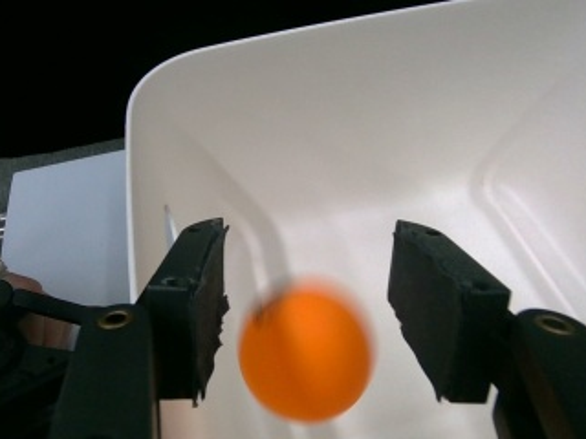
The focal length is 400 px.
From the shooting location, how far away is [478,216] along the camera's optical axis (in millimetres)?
301

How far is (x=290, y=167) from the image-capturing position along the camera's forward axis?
25.4 centimetres

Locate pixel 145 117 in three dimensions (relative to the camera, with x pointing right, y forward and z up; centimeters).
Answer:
(-6.2, 16.5, 4.3)

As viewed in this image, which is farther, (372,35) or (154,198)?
(372,35)

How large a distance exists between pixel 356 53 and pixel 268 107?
53 millimetres

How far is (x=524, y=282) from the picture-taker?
0.892ft

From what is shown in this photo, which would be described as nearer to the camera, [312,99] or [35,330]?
[35,330]

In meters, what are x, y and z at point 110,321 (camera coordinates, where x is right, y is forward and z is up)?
(-0.032, 0.068, -0.018)

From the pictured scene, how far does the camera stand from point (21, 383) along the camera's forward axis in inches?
5.88

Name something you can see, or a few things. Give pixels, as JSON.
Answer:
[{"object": "orange ball", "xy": [304, 350]}]

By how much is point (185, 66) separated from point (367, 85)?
102mm

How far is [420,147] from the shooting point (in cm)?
27.4

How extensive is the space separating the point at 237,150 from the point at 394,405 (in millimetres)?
172

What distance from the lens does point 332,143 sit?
9.83 inches

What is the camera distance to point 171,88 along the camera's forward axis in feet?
0.583

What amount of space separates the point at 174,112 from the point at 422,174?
185 millimetres

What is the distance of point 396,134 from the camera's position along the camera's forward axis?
26.0 cm

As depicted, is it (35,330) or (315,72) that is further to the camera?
(315,72)
